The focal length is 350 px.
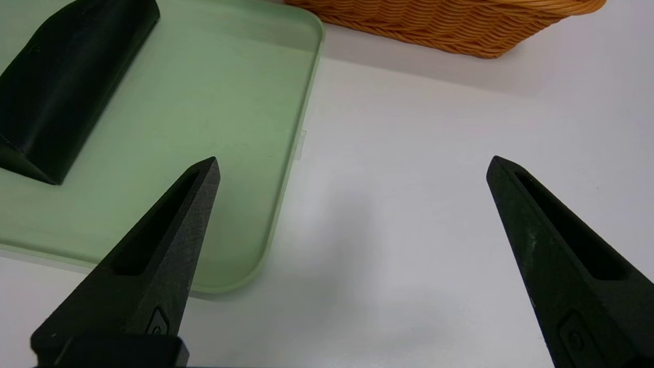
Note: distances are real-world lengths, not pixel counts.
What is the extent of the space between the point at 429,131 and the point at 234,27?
207mm

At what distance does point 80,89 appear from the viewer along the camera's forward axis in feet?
0.81

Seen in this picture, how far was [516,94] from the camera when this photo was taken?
33.3 cm

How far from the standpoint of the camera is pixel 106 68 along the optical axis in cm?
26.6

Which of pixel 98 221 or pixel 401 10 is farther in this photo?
pixel 401 10

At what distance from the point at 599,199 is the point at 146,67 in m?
0.40

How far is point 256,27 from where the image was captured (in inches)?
13.23

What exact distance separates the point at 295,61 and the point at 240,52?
5.1cm

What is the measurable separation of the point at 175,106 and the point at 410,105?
0.20 metres

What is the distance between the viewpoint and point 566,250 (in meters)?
0.08

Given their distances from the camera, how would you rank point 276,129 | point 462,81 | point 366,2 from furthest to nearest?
point 462,81, point 366,2, point 276,129

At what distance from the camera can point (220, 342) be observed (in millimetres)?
214

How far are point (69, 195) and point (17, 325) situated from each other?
0.09 m

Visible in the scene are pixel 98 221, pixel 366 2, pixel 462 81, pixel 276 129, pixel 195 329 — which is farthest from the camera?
pixel 462 81

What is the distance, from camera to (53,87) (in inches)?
9.40

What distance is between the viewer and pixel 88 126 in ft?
0.85

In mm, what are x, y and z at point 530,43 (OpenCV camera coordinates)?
(213, -147, 368)

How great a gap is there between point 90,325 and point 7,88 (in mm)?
270

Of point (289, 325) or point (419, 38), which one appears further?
point (419, 38)

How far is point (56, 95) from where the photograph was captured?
0.778 ft

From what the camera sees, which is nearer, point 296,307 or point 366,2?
point 296,307

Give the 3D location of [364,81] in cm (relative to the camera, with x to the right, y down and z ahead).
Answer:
(3.4, -9.4, 32.2)

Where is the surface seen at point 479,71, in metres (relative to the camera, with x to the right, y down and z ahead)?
(0.148, -0.109, 0.342)
